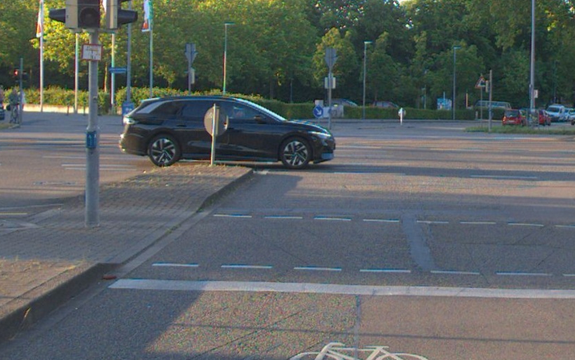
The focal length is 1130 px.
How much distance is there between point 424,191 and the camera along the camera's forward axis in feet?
67.6

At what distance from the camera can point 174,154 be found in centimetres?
2612

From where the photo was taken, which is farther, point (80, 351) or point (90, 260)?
point (90, 260)

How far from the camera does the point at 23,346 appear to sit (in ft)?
25.1

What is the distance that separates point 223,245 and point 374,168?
1368 centimetres

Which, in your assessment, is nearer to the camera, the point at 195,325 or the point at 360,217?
the point at 195,325

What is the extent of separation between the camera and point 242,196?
19052 millimetres

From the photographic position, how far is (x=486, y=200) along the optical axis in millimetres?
19235

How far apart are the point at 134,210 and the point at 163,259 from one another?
448cm

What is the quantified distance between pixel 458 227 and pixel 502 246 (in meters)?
2.00

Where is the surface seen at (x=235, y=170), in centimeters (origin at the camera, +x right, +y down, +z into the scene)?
(-104, -18, 2325)

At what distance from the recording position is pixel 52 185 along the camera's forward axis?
842 inches

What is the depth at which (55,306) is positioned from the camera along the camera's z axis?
29.3ft

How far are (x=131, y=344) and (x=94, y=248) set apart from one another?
16.2 feet

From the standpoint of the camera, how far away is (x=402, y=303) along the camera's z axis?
930cm

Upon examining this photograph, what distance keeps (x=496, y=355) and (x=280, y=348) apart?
4.68 feet

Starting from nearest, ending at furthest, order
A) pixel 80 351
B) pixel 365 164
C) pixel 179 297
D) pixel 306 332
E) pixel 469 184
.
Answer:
1. pixel 80 351
2. pixel 306 332
3. pixel 179 297
4. pixel 469 184
5. pixel 365 164

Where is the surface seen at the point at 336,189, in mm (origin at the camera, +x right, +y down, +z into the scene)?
(911, 158, 20944)

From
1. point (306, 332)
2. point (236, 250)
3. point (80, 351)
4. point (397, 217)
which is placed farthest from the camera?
point (397, 217)

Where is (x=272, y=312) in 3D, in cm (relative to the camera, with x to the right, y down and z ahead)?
(-11, 98, 892)

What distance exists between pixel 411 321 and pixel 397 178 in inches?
599

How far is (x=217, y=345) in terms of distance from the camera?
768 cm

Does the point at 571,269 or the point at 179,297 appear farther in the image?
the point at 571,269
